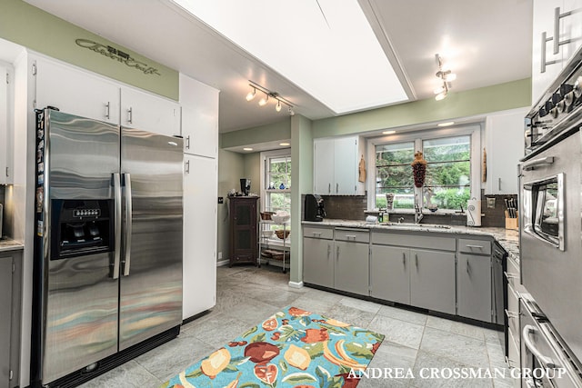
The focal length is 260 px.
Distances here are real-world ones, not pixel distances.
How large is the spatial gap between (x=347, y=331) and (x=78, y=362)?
7.16 ft

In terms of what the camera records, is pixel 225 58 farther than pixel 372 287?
No

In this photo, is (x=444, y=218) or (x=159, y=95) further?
(x=444, y=218)

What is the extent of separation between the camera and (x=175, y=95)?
8.65 feet

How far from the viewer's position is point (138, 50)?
2289mm

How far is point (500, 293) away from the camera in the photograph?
2396 millimetres

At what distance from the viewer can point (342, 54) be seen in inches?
114

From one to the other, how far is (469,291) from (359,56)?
110 inches

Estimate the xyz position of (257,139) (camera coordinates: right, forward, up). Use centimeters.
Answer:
(-59, 466, 97)

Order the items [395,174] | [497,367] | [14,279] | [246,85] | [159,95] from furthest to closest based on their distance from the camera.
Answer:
[395,174] → [246,85] → [159,95] → [497,367] → [14,279]

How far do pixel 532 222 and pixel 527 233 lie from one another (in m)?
0.09

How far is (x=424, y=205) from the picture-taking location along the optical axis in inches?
145

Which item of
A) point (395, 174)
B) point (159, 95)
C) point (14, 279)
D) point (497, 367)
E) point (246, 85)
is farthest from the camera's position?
point (395, 174)

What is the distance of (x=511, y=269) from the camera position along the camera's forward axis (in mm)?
1813

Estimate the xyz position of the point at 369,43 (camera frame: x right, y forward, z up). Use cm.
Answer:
(80, 268, 154)

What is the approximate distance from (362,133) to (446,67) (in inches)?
54.9

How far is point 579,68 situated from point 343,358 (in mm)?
2255

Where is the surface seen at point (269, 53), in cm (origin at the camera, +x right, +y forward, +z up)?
(-22, 268, 144)

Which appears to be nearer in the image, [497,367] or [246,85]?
[497,367]

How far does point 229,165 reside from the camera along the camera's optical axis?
5.48m

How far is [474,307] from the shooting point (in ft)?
8.96

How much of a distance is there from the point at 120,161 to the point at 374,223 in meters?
3.05

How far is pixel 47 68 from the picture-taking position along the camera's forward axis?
1.83m
